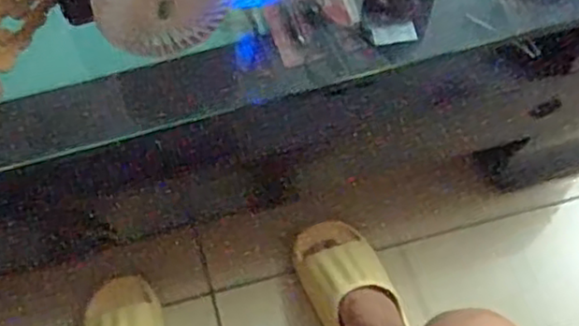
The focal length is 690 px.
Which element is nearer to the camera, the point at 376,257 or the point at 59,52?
the point at 59,52

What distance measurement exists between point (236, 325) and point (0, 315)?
311mm

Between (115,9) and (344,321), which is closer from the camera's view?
(115,9)

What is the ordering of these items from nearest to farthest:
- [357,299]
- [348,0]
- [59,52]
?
[59,52] → [348,0] → [357,299]

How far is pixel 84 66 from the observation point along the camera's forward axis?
0.574 metres

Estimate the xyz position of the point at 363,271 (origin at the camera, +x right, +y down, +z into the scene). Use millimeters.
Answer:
(94, 139, 907)

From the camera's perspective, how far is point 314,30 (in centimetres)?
76.8

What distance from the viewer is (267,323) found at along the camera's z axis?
37.28 inches

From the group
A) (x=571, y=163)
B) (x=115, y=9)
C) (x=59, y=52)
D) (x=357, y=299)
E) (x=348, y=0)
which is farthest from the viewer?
(x=571, y=163)

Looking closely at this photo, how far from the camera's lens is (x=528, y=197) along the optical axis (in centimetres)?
102.0

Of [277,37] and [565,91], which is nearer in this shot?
[277,37]

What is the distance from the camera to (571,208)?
141.3cm

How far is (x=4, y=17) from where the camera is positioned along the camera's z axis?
0.561 m

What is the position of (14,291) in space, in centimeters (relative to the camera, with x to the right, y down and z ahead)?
(-35.8, 16.8, 87.4)

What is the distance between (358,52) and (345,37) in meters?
0.023

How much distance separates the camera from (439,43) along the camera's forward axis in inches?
31.17

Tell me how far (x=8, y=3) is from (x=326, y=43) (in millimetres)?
347

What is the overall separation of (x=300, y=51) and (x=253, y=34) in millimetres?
57

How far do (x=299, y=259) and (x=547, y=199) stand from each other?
38.9 cm

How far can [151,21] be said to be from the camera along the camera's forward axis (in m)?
0.510

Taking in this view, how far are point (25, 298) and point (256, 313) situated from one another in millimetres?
309

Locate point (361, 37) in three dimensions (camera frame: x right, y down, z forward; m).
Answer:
(0.080, -0.140, 0.768)

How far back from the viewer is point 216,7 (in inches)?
20.50
